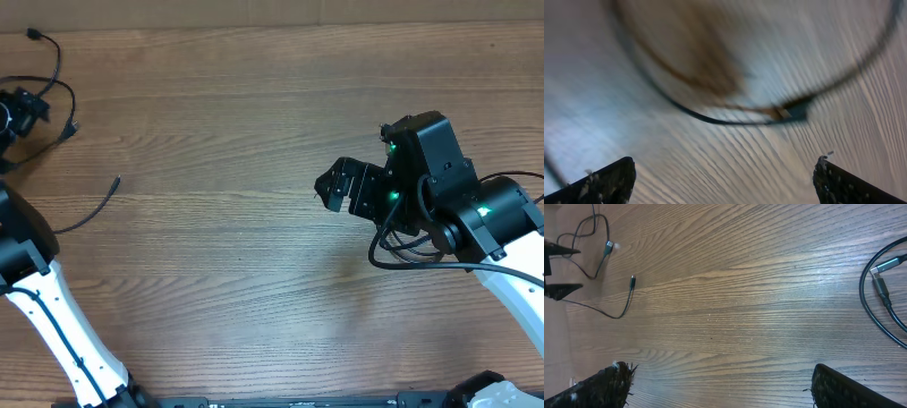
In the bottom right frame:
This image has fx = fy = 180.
Give the fingertip-relative position of the silvery plug located at column 883, row 266, gripper frame. In mm, please. Format: JSON Count right and down and forward as positive.

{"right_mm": 195, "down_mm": -21, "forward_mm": 153}

